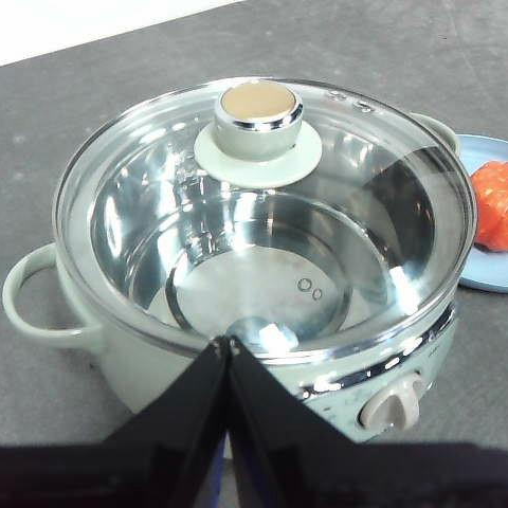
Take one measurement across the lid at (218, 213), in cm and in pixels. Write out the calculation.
Physical span ≈ 23.5 cm
Edges: (56, 199), (472, 237)
Span in pixels = sqrt((472 - 56)^2 + (237 - 199)^2) = 418 px
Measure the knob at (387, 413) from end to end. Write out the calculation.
Physical span ≈ 3.7 cm
Edges: (367, 428), (424, 388)
Span in pixels = sqrt((424 - 367)^2 + (428 - 388)^2) = 70 px
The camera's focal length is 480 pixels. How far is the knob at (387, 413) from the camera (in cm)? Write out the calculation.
Distance = focal length * physical span / span in pixels = 480 * 3.7 / 70 = 25.4 cm
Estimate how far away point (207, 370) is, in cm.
10.7
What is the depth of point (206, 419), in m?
0.093
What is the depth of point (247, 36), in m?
0.742
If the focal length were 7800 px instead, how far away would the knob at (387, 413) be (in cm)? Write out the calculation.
Distance = focal length * physical span / span in pixels = 7800 * 3.7 / 70 = 412.3 cm
